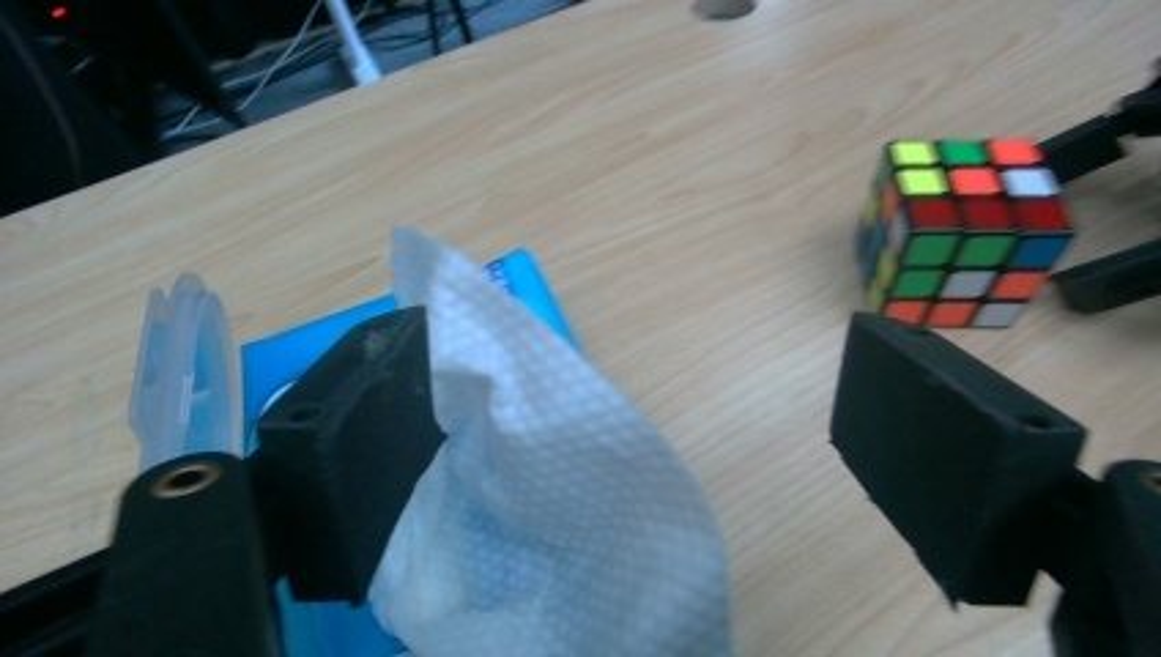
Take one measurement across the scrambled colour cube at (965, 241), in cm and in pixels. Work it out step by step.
Actual size ~ 7.5 cm
Edges: (965, 140), (965, 324)
Size in pixels = 324 - 140 = 184 px
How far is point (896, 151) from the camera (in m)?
0.242
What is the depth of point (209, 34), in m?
1.749
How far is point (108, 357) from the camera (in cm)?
30.6
